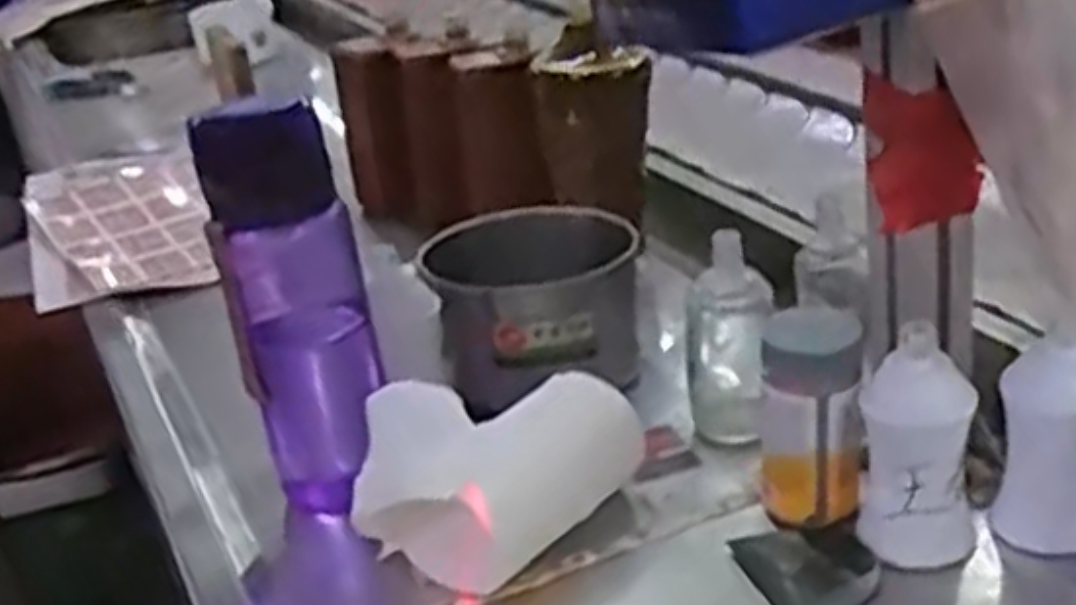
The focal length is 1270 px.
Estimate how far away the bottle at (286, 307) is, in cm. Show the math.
Opposite edges: (244, 100), (349, 513)
Actual span: about 23.4 cm
Apparent span = sqrt((349 - 244)^2 + (513 - 100)^2) = 426 px
Depth = focal length * actual span / apparent span = 1270 * 23.4 / 426 = 69.8 cm
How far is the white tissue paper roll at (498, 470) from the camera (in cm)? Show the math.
Opposite edges: (355, 481), (632, 479)
Actual span: about 14.9 cm
Apparent span = sqrt((632 - 355)^2 + (481 - 479)^2) = 277 px
Depth = focal length * actual span / apparent span = 1270 * 14.9 / 277 = 68.3 cm
